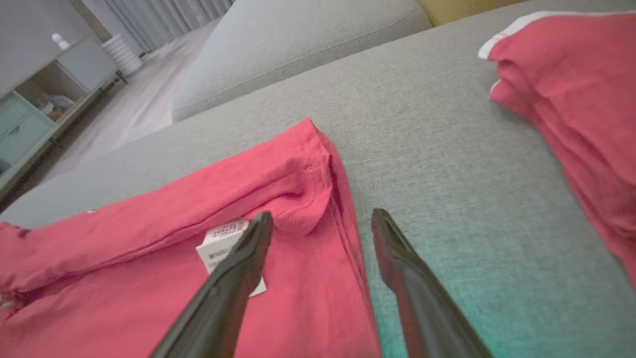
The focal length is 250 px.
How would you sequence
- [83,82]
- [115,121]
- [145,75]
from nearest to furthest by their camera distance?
[115,121] → [83,82] → [145,75]

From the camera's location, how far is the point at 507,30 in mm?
147

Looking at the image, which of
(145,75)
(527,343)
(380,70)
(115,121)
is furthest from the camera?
(145,75)

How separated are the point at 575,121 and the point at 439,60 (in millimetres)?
132

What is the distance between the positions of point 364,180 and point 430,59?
5.73 inches

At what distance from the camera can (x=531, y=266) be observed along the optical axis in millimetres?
99

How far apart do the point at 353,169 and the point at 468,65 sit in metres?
0.131

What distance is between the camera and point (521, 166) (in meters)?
0.124

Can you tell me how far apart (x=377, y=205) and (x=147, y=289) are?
0.150 meters

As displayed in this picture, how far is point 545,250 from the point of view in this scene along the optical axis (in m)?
0.100

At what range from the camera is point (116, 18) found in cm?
280.0

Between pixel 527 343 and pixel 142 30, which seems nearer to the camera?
pixel 527 343

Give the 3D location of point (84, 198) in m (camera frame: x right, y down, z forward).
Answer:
(-0.278, -0.001, 0.281)

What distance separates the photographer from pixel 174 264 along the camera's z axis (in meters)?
0.152

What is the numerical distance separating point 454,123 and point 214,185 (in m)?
0.159

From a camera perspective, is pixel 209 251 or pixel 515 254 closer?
pixel 515 254

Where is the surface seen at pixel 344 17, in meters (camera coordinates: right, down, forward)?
(0.044, -0.319, 0.424)

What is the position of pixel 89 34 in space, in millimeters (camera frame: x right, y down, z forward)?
(-2368, -1700, 2381)

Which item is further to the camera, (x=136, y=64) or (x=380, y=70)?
(x=136, y=64)

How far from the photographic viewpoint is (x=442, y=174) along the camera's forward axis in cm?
13.6

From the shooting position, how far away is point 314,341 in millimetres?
103

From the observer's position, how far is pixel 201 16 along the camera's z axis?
290.1 centimetres

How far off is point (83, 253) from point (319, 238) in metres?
0.162
